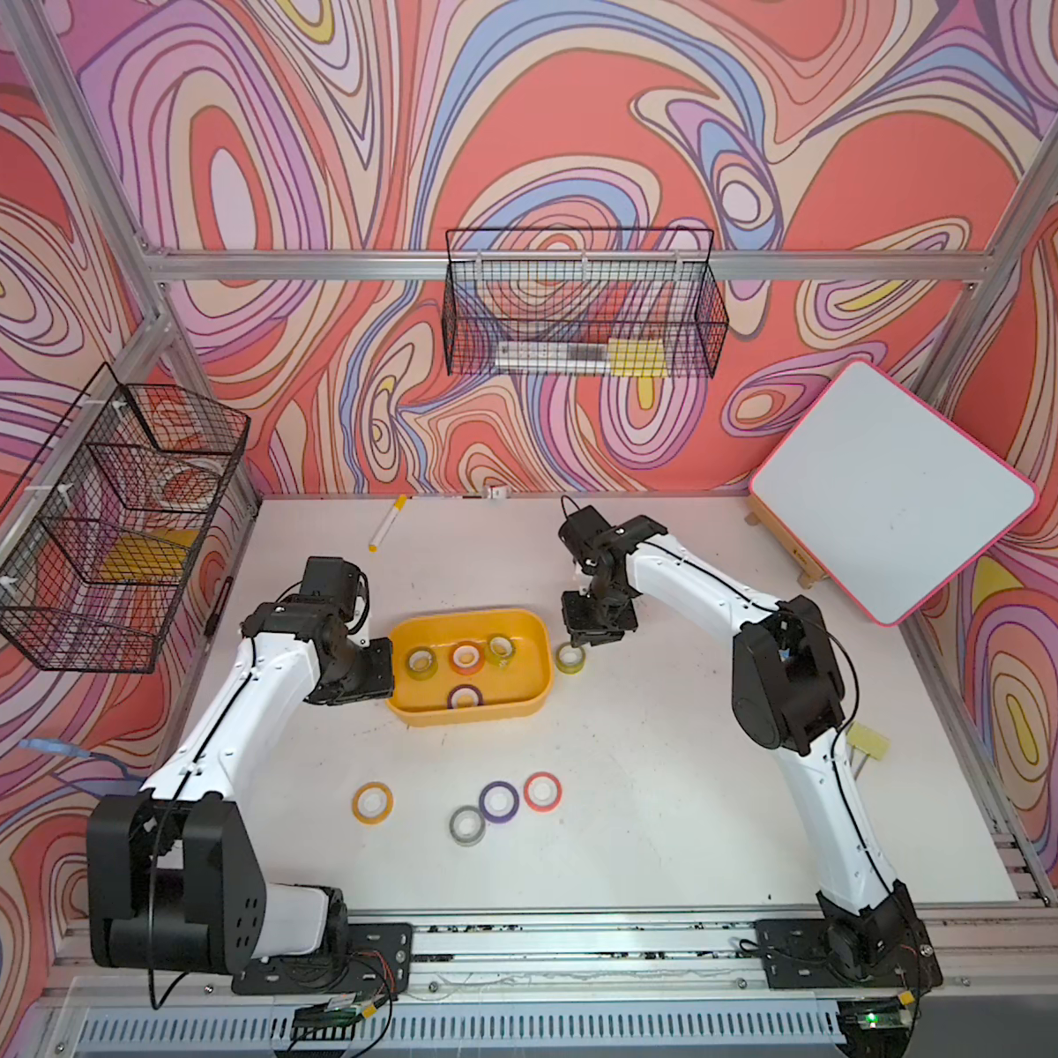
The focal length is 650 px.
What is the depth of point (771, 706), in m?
0.593
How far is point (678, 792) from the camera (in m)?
0.874
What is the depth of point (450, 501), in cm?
122.9
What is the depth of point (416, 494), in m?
1.251
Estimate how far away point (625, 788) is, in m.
0.879
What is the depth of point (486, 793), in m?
0.870
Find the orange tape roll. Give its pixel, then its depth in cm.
(373, 802), 86.8 cm
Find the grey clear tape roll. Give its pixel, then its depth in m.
(466, 824), 0.845 m
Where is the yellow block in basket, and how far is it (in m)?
(138, 557), 0.730 m
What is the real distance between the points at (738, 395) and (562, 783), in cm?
70.3
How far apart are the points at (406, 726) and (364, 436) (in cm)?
52.8
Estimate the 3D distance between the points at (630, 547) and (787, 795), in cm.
30.8
